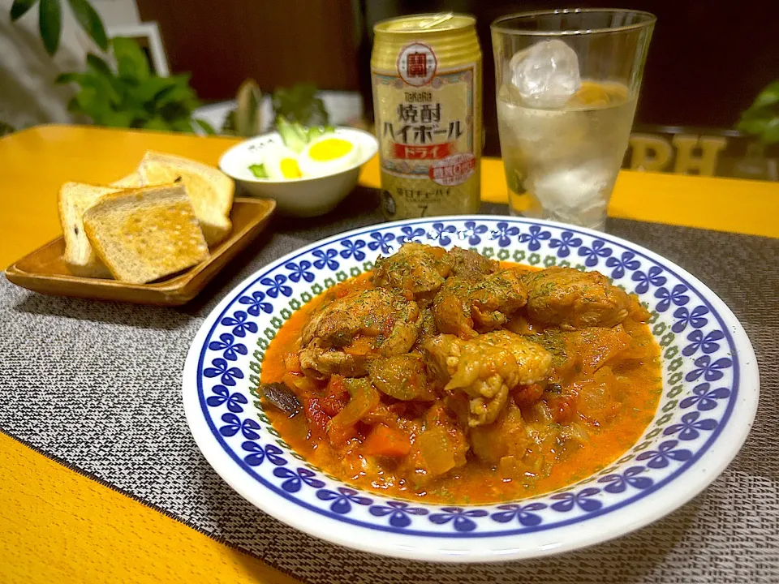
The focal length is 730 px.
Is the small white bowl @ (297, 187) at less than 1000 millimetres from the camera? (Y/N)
Y
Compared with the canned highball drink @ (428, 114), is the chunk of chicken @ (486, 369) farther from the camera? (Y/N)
N
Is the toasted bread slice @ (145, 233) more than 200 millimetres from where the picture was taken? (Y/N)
Y
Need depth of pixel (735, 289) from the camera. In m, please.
approx. 0.391 metres
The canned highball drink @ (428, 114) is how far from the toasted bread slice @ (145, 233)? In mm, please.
approx. 183 millimetres
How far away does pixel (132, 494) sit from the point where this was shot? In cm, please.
approx. 31.1 centimetres
